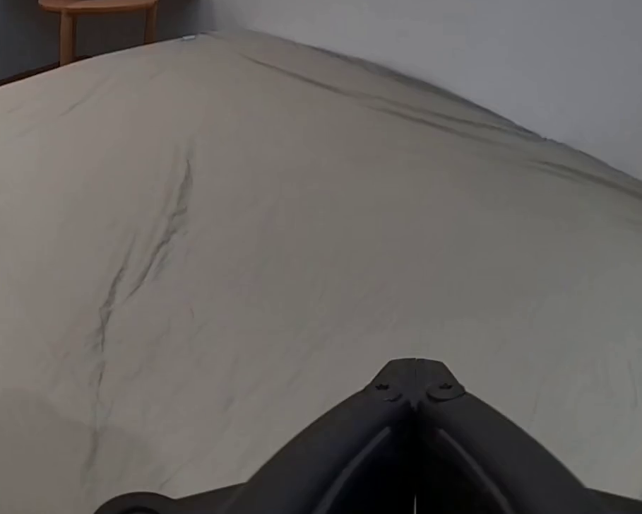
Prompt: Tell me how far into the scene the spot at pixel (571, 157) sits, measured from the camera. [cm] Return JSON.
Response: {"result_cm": 100.3}

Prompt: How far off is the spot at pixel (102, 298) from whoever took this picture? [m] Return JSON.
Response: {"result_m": 0.408}

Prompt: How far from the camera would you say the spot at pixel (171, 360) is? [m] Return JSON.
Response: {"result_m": 0.375}

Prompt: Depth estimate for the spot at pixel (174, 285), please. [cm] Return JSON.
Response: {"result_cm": 44.2}

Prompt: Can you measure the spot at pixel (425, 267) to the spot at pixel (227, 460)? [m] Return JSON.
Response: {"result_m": 0.354}

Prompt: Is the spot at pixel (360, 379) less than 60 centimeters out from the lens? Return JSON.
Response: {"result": true}

